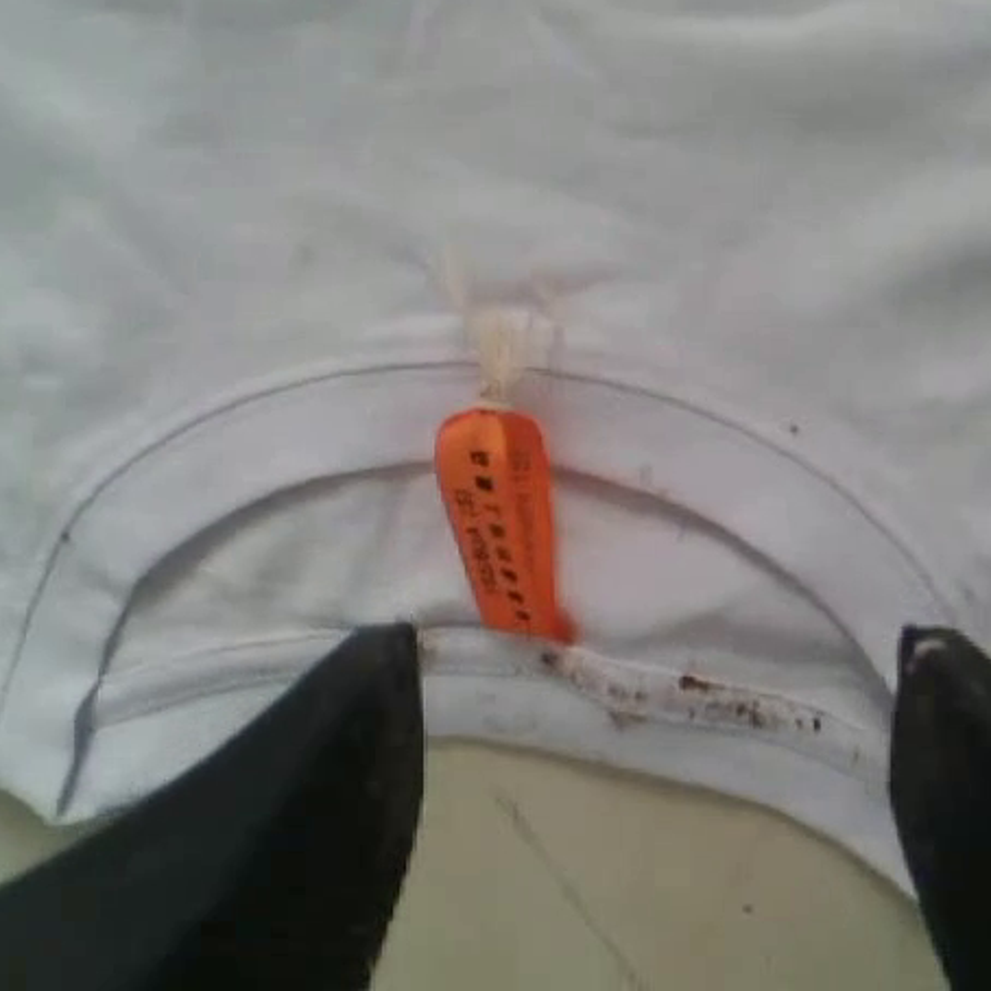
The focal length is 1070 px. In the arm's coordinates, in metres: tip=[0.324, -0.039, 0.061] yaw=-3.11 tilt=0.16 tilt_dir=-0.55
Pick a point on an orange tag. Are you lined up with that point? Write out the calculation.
Orange tag: pixel (492, 457)
Spot straight below the gripper: (719, 459)
Gap right in the picture ≈ -0.039 m
Gap up in the picture ≈ 0.005 m
Picture right, in the arm's axes = (cos(yaw), sin(yaw)) = (cos(-3.11), sin(-3.11)) = (-1.000, -0.032)
Picture up, in the arm's axes = (-sin(yaw), cos(yaw)) = (0.032, -1.000)
Move = gap right * picture right + gap up * picture up = -0.039 * (-1.000, -0.032) + 0.005 * (0.032, -1.000) = (0.039, -0.004) m
Goal = tip + move = (0.324, -0.039) + (0.039, -0.004) = (0.363, -0.043) m
Length of the move = sqrt(0.039^2 + (-0.004)^2) = 0.039 m
Lined up (within 0.02 m)? 0.039 >= 0.02, so no
